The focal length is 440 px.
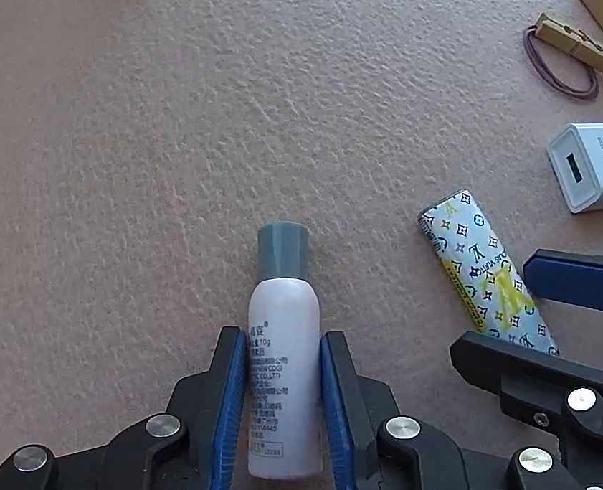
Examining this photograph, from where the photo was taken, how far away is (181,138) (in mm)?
148

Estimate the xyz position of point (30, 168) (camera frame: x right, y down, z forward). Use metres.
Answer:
(-0.098, -0.027, 0.137)

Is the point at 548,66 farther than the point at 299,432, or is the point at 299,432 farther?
the point at 548,66

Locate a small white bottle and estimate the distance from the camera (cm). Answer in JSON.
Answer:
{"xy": [284, 382], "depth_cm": 11.0}

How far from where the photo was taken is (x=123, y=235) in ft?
0.442

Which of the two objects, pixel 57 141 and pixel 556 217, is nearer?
pixel 57 141

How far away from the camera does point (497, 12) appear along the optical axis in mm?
199

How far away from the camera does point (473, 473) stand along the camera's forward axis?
0.071 metres

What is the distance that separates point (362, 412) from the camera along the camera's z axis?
0.291ft

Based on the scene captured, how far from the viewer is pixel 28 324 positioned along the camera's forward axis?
0.396 ft

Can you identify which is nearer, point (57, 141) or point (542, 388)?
point (542, 388)

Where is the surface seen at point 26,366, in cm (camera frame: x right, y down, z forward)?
(-8.6, 4.0, 11.7)

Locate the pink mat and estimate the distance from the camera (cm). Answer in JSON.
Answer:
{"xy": [108, 203], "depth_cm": 13.7}

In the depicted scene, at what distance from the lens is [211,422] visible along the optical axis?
0.264 feet

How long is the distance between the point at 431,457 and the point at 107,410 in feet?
0.310

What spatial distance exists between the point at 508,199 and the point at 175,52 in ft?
0.476

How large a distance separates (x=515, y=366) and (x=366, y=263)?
59mm

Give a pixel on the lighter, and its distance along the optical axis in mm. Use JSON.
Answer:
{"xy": [485, 271], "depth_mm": 138}

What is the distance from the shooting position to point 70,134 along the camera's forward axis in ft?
0.469

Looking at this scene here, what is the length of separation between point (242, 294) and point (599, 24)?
283 mm
